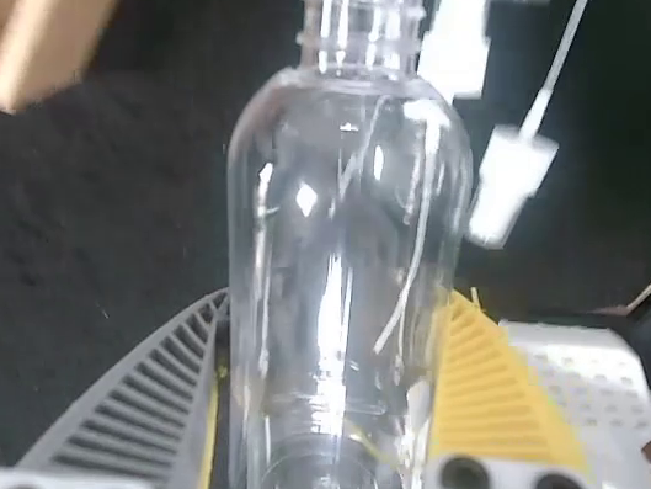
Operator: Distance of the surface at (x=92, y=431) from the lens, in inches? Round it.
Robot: Roughly 4 in.
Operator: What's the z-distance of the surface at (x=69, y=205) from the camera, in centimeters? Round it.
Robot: 23 cm from the camera.
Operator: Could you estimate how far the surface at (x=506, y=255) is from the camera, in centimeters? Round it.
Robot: Estimated at 23 cm.
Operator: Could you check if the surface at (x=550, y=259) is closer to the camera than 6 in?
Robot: No
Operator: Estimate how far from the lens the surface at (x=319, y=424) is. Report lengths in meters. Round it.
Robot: That's 0.12 m.
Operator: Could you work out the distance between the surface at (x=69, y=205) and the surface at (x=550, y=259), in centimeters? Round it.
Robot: Around 20 cm.
